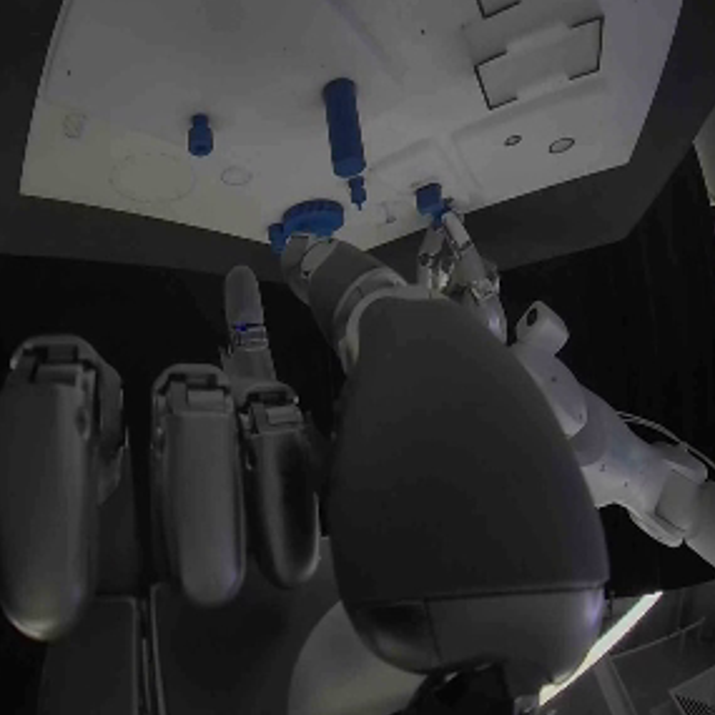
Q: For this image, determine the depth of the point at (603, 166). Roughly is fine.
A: 286 millimeters
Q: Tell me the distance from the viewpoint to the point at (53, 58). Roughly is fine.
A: 79 millimeters
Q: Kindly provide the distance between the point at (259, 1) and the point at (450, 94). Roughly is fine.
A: 130 millimeters
